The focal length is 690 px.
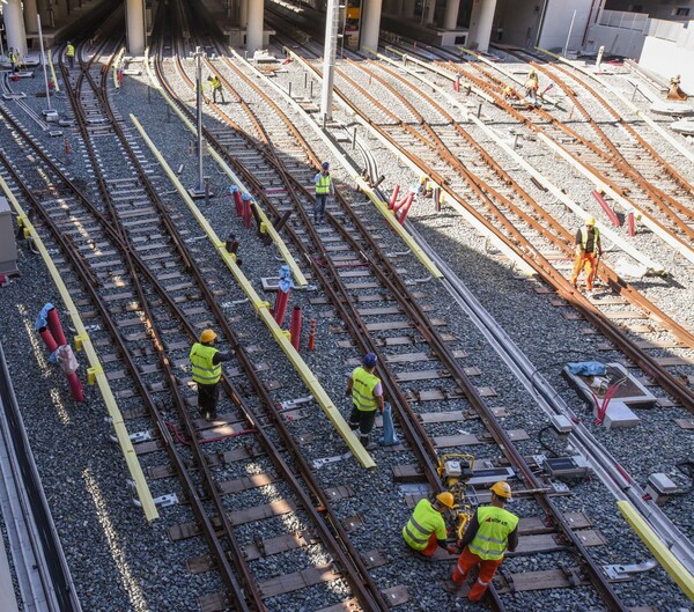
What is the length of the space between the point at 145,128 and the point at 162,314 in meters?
11.3

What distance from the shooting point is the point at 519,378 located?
35.4 ft

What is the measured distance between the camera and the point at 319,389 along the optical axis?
9.91 meters

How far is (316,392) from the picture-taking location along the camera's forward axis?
9.83 metres

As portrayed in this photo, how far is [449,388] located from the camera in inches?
412

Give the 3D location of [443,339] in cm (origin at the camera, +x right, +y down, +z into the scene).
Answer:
(162, 56, 1159)

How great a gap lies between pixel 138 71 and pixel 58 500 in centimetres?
2423

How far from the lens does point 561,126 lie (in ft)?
75.9

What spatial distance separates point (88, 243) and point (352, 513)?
8.68 metres

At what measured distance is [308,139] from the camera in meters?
20.8

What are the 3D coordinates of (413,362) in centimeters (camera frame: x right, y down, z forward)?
(106, 90, 1097)

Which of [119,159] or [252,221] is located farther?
[119,159]

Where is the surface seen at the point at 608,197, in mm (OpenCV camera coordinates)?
(6882, -2856, 18141)

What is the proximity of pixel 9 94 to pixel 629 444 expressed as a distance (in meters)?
23.5

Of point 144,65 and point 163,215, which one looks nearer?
point 163,215

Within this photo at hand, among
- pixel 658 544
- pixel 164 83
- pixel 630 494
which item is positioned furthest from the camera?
pixel 164 83

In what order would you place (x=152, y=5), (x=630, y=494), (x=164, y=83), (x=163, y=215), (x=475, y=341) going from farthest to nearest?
(x=152, y=5)
(x=164, y=83)
(x=163, y=215)
(x=475, y=341)
(x=630, y=494)

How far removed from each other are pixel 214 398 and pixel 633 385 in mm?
6317

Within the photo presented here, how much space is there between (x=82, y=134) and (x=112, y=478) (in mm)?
14740

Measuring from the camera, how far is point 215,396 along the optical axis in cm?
918

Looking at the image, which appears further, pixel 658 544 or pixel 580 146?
pixel 580 146

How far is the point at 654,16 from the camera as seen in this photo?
4406 centimetres

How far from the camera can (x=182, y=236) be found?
14.4 meters
